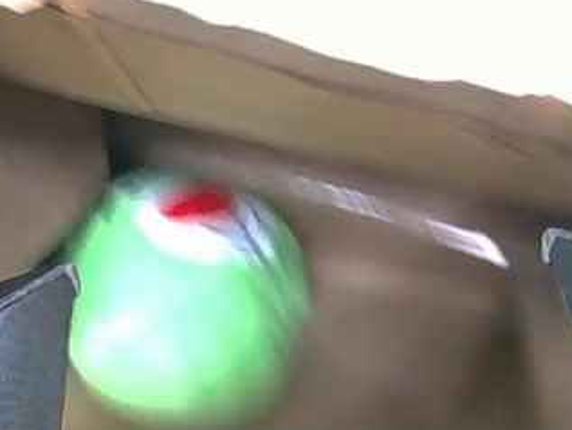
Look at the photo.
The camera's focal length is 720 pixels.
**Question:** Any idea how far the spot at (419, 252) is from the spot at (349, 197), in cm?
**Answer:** 2.5 cm

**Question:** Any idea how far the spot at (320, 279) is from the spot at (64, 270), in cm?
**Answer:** 11.5 cm

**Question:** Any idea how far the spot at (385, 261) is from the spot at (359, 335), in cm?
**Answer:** 2.2 cm

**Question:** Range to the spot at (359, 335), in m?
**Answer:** 0.200 m

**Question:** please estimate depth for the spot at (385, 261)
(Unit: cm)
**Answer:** 20.6 cm

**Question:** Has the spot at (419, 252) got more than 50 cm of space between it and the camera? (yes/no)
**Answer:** no

